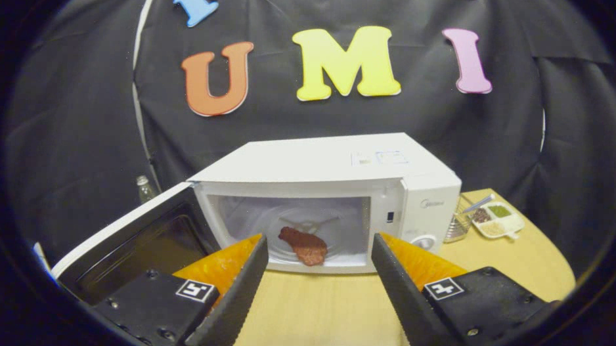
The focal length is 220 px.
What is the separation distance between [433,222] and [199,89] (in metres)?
0.861

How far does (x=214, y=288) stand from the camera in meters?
0.073

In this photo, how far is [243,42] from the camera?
608mm

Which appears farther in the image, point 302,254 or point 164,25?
point 164,25

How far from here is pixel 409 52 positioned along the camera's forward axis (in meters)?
0.556

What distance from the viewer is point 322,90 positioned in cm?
66.3

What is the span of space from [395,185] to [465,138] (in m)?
0.613

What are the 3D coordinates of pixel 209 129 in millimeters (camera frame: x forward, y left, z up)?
(737, 385, 187)

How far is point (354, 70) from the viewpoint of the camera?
2.039 feet

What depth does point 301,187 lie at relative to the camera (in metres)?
0.279

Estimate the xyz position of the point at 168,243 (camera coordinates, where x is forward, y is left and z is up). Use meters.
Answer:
(0.244, 0.206, -0.125)

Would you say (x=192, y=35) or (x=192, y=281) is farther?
(x=192, y=35)

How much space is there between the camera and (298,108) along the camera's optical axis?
27.36 inches

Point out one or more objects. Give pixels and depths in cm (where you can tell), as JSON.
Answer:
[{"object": "table", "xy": [316, 322]}, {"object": "door", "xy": [132, 239]}, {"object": "microwave", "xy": [335, 177], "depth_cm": 27.6}, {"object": "meat", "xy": [303, 245], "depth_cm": 41.3}]

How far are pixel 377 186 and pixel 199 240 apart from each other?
0.305 meters

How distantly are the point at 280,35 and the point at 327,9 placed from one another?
216mm

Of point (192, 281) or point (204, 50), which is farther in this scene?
point (204, 50)

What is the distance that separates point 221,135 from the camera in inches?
29.24
